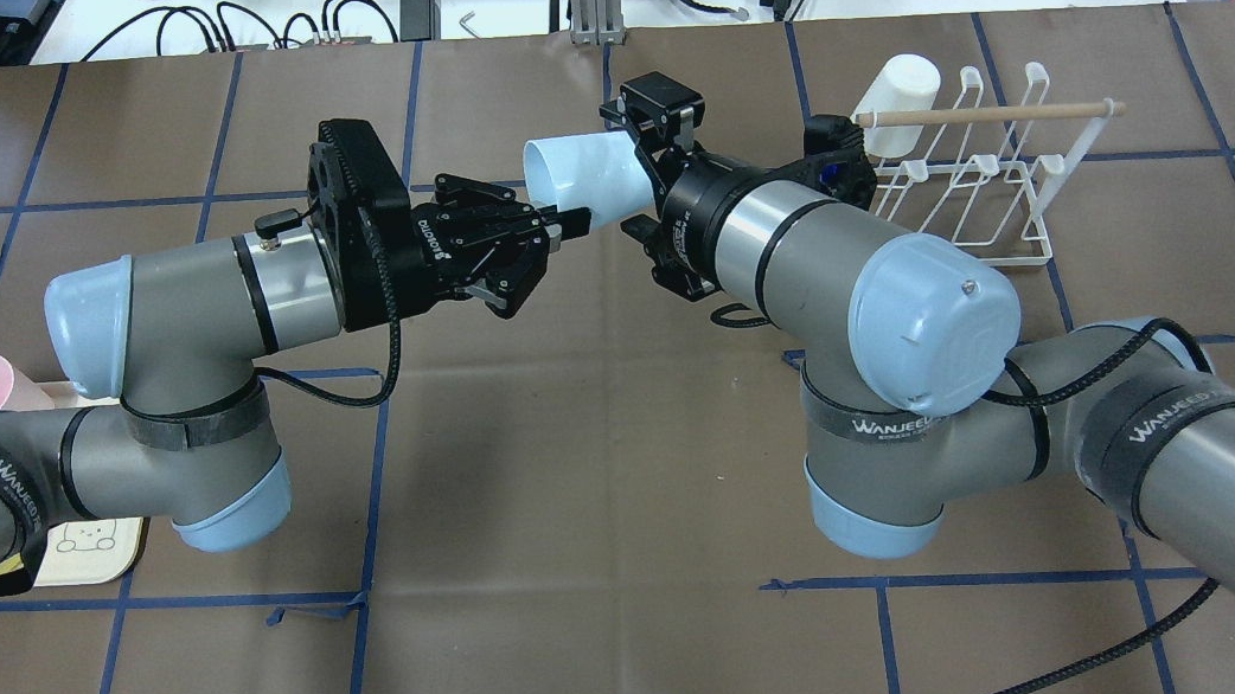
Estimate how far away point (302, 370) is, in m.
0.904
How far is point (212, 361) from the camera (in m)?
0.484
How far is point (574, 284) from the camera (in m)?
0.929
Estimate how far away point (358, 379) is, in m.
0.892
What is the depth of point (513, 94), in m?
1.045
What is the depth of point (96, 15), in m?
1.267
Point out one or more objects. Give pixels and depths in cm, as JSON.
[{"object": "cream white ikea cup", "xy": [907, 82], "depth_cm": 81.7}, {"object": "aluminium frame post", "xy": [597, 20], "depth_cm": 103.6}, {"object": "white cup drying rack", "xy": [1029, 200], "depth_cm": 92.3}]
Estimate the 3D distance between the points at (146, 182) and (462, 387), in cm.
51.0
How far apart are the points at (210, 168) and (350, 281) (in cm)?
65.6
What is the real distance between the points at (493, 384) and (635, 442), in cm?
16.4
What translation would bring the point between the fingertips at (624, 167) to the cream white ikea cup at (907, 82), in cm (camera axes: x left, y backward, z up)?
-28.6, -19.6, 13.3
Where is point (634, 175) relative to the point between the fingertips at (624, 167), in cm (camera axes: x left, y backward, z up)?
-0.7, 1.7, -1.0
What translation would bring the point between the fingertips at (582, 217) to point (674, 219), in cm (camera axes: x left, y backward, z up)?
-5.7, 9.4, -1.9
